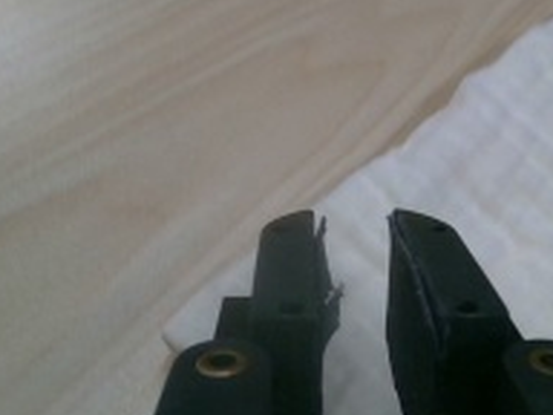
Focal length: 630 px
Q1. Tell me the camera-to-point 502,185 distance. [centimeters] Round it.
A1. around 16 cm

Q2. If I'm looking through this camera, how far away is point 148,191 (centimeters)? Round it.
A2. around 15 cm

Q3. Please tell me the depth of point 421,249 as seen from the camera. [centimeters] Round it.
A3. around 9 cm

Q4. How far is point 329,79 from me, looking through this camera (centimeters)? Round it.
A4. around 18 cm

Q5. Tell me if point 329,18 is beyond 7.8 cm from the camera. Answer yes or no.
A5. yes

